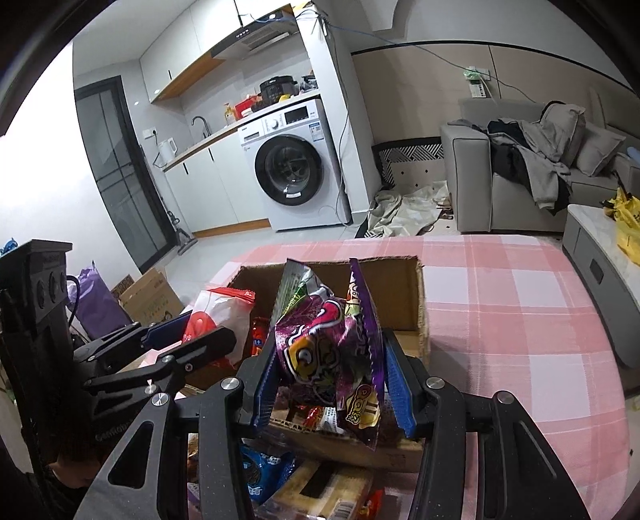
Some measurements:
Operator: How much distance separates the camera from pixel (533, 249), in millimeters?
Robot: 350
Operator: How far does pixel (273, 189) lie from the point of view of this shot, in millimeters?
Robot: 1796
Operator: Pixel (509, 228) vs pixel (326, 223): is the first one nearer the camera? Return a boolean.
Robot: True
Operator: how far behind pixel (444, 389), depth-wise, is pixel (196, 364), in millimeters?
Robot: 49
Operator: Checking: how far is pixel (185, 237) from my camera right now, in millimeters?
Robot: 2614
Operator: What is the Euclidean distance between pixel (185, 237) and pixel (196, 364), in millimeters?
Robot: 3076
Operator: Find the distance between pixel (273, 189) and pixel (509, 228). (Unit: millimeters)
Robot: 1681
